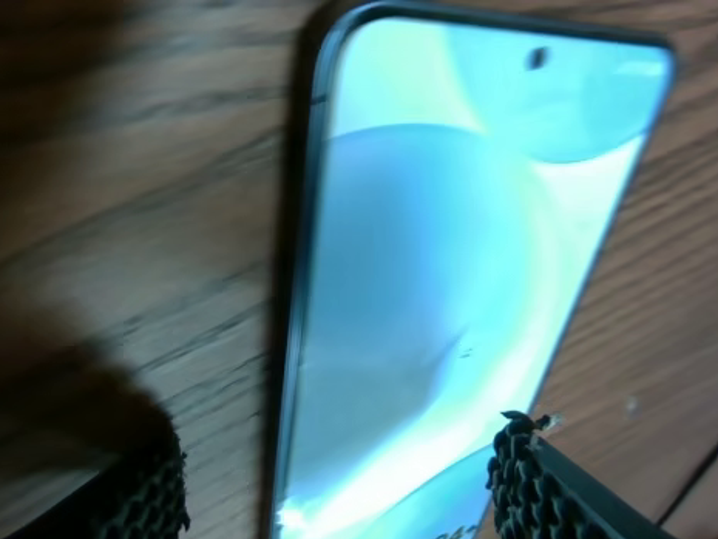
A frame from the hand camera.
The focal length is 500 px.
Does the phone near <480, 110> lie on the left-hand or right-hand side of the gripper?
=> Right
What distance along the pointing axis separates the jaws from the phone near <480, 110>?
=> 0.9 centimeters
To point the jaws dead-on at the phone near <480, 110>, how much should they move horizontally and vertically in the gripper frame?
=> Right: 2.5 centimeters, up: 6.2 centimeters
